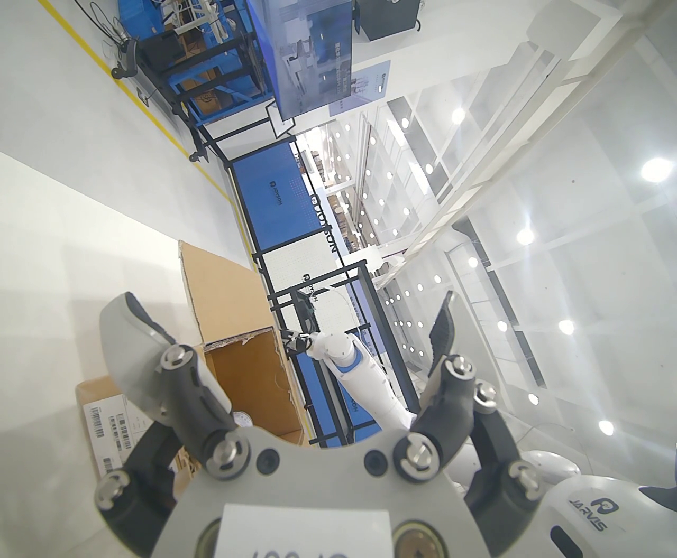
[request] whats closer to the camera pixel (x=126, y=89) or pixel (x=602, y=296)
[reply] pixel (x=126, y=89)
[request] What distance separates pixel (x=69, y=234) from the camera?
[reply] 0.32 m
[request] closer to camera: pixel (x=406, y=14) or pixel (x=459, y=161)?
[reply] pixel (x=406, y=14)
[request] Let me check the distance from pixel (x=117, y=129) to pixel (x=406, y=14).
[reply] 3.31 m
[request] How far does pixel (x=117, y=129) lie from the point of view of this shot?
[reply] 1.55 m
